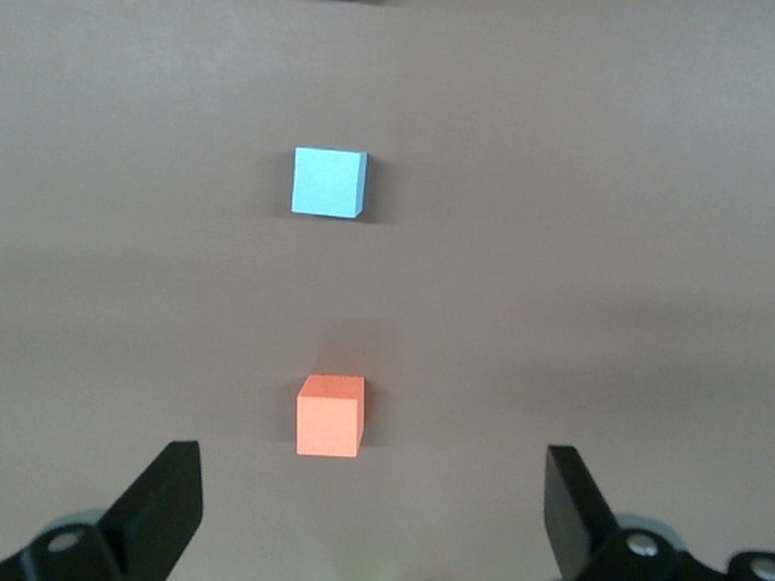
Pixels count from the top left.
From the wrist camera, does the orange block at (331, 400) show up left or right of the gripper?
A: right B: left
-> B
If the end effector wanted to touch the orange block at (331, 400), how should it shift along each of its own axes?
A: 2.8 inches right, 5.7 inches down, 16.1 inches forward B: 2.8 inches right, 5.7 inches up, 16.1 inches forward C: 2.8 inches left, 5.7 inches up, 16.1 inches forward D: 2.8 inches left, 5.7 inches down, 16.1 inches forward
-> D
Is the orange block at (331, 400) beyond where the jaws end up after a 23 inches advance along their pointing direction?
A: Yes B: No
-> B
